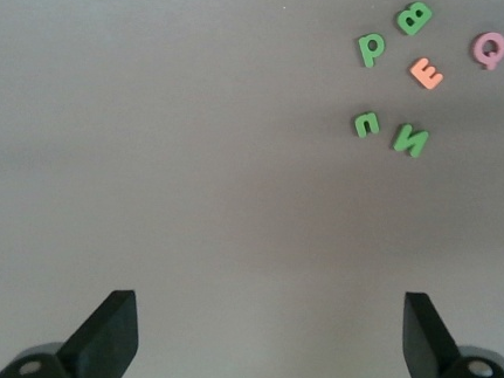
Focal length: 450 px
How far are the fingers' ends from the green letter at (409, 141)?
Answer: approximately 37 centimeters
